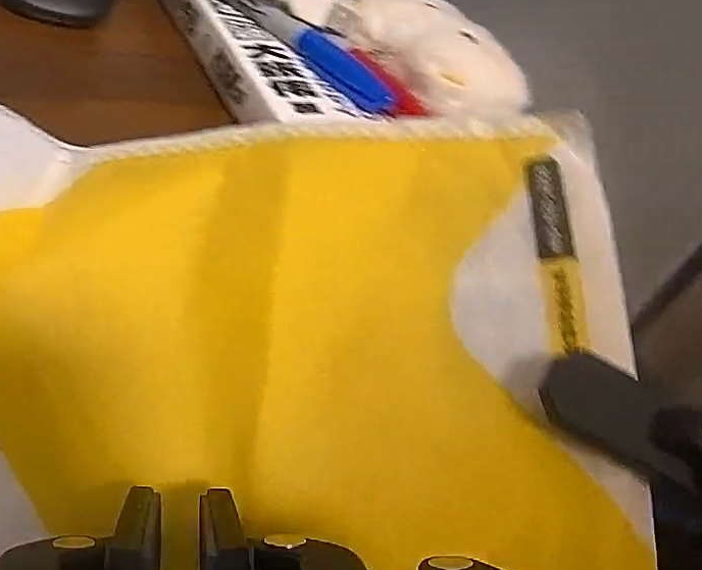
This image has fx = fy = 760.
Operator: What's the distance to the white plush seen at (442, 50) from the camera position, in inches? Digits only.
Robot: 12
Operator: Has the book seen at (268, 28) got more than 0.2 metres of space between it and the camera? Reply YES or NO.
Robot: YES
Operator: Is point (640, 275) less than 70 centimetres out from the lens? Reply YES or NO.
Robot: YES
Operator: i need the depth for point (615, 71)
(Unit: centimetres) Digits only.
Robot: 34
